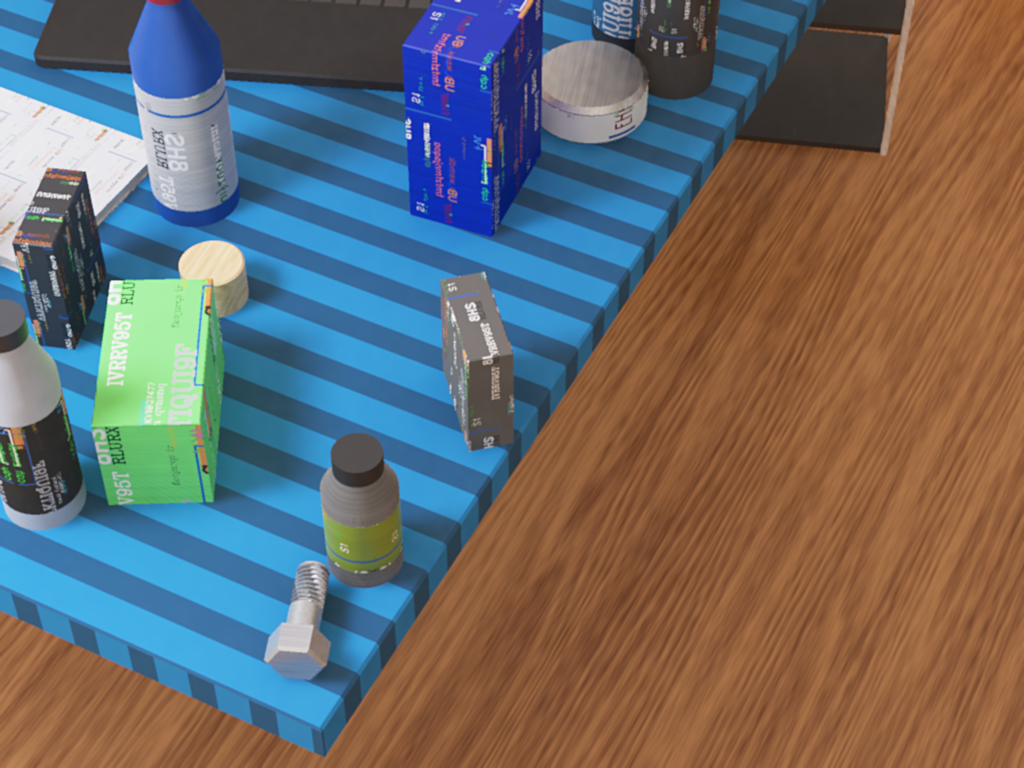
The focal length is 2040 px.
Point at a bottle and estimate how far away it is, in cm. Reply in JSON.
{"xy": [361, 513], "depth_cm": 116.8}
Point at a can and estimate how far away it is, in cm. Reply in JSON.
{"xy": [592, 92], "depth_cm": 147.6}
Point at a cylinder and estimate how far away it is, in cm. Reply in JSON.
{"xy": [218, 269], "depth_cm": 135.5}
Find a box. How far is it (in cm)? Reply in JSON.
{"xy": [472, 109], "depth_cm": 134.4}
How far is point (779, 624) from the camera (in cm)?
227.8
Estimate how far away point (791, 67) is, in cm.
292.6
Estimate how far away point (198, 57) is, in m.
1.333
